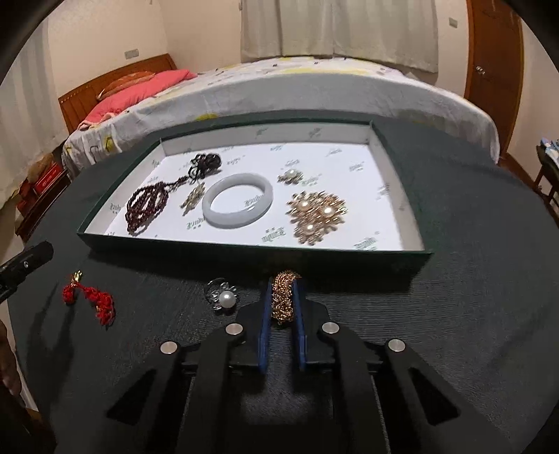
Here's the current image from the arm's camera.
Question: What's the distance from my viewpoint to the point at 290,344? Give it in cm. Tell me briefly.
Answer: It's roughly 11.4 cm from the lens.

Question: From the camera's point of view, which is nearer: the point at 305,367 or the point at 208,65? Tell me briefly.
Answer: Looks like the point at 305,367.

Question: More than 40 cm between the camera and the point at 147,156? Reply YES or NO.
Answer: NO

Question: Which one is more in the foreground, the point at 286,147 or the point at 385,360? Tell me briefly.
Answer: The point at 385,360, it seems.

